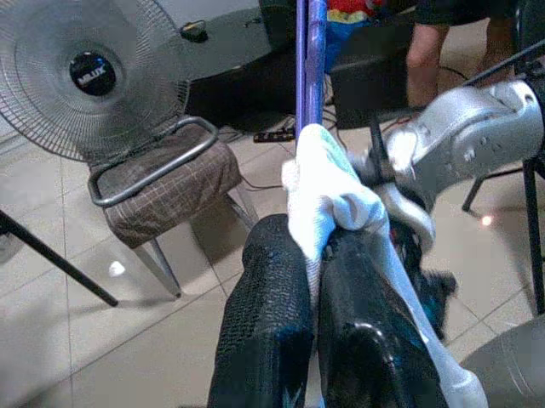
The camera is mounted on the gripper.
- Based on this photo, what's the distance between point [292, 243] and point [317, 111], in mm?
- ~57 mm
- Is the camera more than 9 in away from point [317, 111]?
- no
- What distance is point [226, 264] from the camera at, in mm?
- ~1239 mm
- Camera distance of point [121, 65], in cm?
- ~84.2 cm
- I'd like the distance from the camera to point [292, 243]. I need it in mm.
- ~75 mm
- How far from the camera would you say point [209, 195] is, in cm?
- ~105.0 cm
